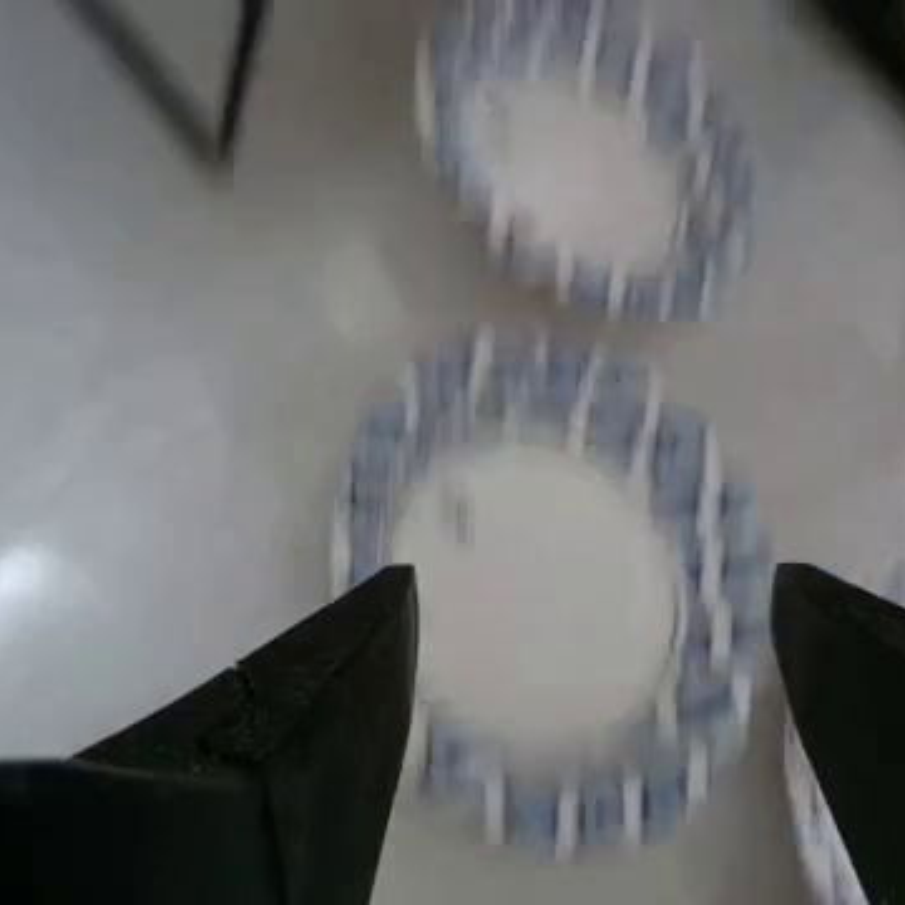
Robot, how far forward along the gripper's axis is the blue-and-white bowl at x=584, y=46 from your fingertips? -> Roughly 38.1 centimetres.
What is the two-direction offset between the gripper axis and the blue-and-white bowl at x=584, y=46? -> Right: 2.1 centimetres / up: 11.6 centimetres.
